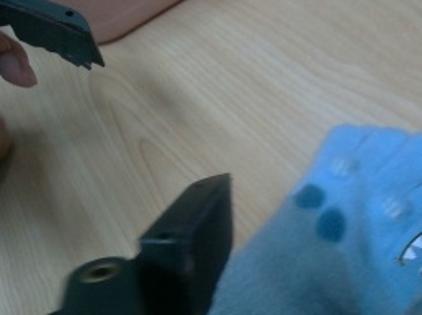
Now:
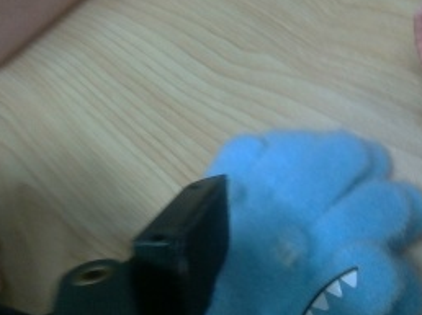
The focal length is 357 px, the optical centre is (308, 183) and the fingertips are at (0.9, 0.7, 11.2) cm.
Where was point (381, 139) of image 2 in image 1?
out of view
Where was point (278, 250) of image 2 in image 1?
[386, 206]
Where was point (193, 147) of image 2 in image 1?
[295, 129]
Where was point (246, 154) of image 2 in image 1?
[350, 139]
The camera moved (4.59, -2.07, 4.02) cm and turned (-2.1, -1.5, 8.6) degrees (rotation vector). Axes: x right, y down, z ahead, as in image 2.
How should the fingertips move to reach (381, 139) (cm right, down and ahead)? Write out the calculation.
In image 1: out of view, so can't triangulate
Depth ≈ 14.1 cm
Right of the camera = (x − centre x) × depth / focal length = (381 − 308) × 14.1 / 357 = 2.9 cm
Down from the camera = (y − centre y) × depth / focal length = (139 − 183) × 14.1 / 357 = -1.7 cm
From the fingertips = (right, down, depth) − fingertips = (2.9, -1.7, 14.1) − (0.9, 0.7, 11.2) = (2.0, -2.4, 2.9) cm
Would the fingertips close on that exact spot? no
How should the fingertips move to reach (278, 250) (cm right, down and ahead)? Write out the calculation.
In image 1: (386, 206)
Lens distortion: small
Corrected for the turn = (386, 206) rotated by (2.1, 1.5, -8.6) degrees = (397, 180)
Disparity in x = 397 − 278 = 119 px
Pixels from centre = 397 − 308 = 89 px
Depth = (focal length × move right − pixels from centre × move ahead) / disparity = (357 × 4.59 − 89 × 4.02) / 119 = (1638.63 − 357.78) / 119 = 1280.85 / 119 = 10.8 cm
Right of the camera = (x − centre x) × depth / focal length = (278 − 308) × 10.8 / 357 = -0.9 cm
Down from the camera = (y − centre y) × depth / focal length = (250 − 183) × 10.8 / 357 = 2.0 cm
From the fingertips = (right, down, depth) − fingertips = (-0.9, 2.0, 10.8) − (0.9, 0.7, 11.2) = (-1.8, 1.3, -0.4) cm
Would the fingertips close on that exact spot? maybe
